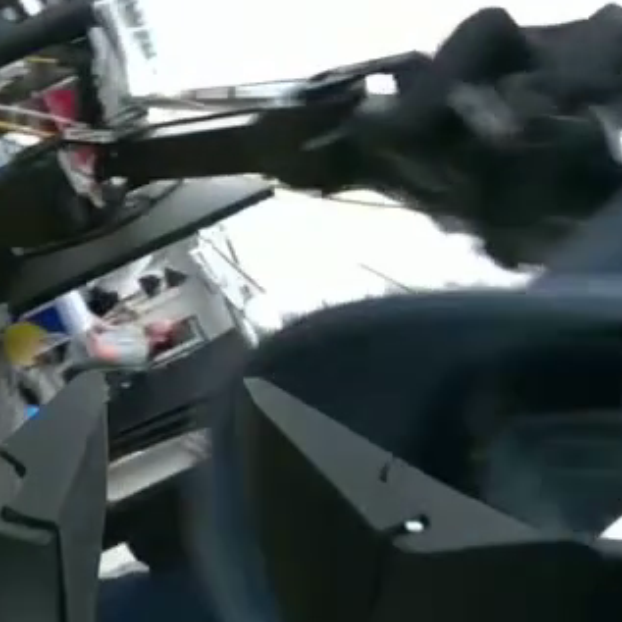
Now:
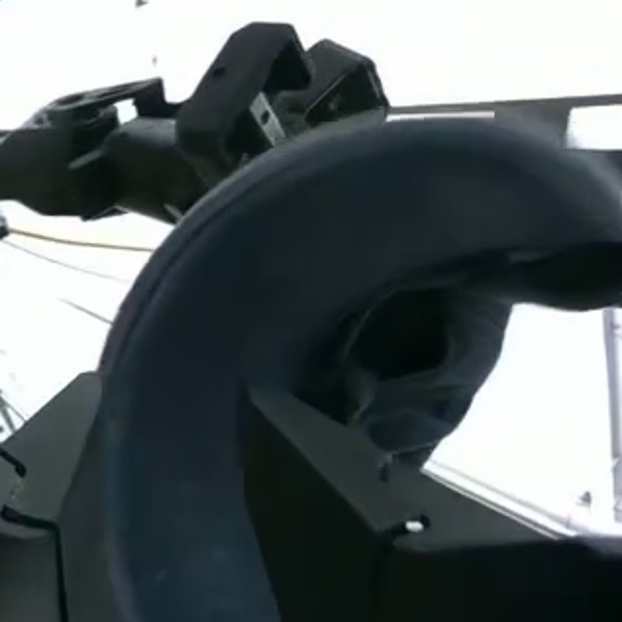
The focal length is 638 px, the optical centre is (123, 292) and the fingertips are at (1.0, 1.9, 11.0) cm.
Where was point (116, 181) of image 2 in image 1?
[356, 159]
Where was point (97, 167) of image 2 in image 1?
[336, 147]
